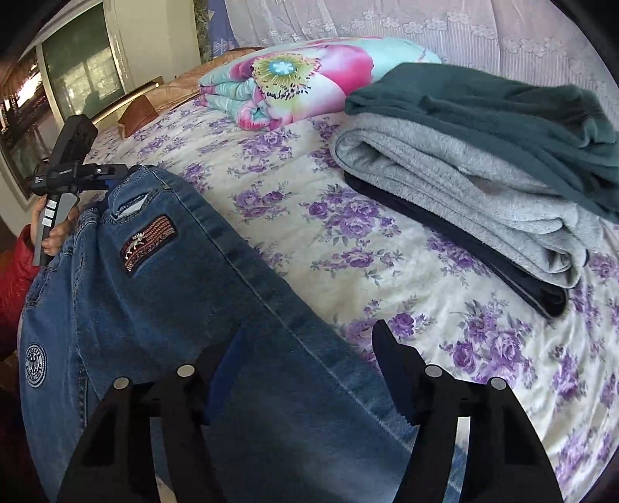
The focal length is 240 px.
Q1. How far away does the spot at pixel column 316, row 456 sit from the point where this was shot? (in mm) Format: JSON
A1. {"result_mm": 86}

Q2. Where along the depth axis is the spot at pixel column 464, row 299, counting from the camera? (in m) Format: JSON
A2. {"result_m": 0.137}

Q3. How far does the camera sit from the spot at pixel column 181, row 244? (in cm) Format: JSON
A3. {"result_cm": 16.7}

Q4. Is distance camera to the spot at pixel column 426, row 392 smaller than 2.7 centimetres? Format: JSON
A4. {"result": false}

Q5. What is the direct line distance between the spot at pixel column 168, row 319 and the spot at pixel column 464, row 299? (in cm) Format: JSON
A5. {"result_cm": 20.0}

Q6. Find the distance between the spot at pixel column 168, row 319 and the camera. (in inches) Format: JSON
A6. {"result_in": 5.3}

